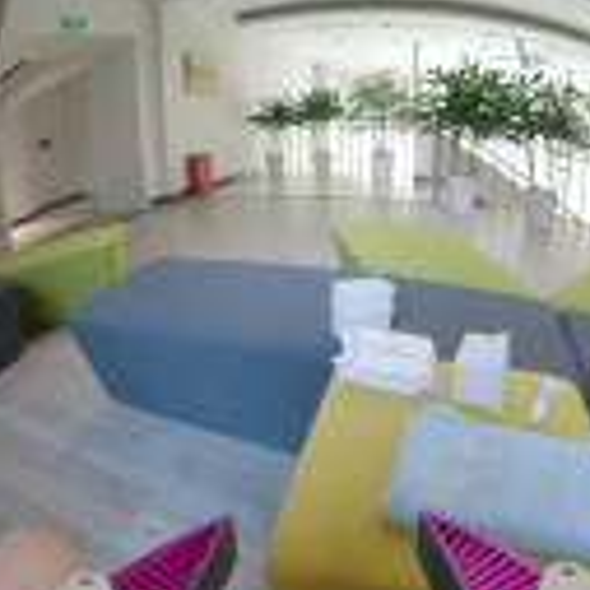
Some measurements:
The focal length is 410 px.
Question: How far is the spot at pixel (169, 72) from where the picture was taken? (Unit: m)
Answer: About 4.72 m

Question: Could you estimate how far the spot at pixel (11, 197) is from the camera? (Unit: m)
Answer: About 6.16 m

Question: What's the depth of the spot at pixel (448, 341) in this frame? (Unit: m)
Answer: About 0.81 m

